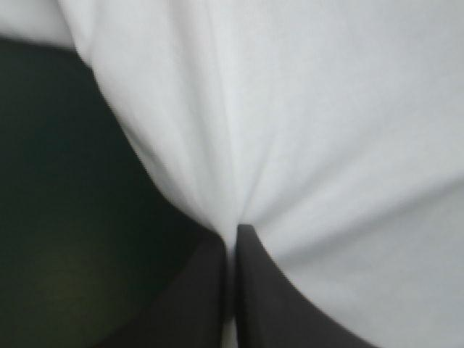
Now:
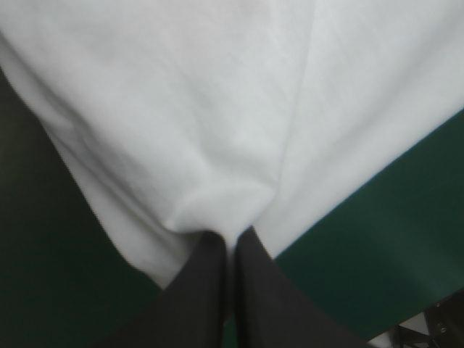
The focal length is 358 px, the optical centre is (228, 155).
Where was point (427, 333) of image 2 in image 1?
out of view
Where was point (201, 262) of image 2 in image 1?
on the gripper
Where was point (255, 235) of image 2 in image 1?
on the gripper
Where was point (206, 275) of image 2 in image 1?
on the gripper
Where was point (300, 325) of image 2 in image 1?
on the gripper
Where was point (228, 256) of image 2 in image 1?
on the gripper
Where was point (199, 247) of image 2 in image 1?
on the gripper
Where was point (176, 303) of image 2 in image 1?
on the gripper
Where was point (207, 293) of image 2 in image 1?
on the gripper
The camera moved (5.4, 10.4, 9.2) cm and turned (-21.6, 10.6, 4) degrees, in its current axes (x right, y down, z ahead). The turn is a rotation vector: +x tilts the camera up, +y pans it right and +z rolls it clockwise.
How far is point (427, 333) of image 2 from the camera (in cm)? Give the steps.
Match in image 1: out of view, so can't triangulate
Depth by eye ~ 31.5 cm
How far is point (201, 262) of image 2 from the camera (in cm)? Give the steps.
Match in image 1: it moves with the camera, so can't triangulate
Depth by eye ~ 9.0 cm
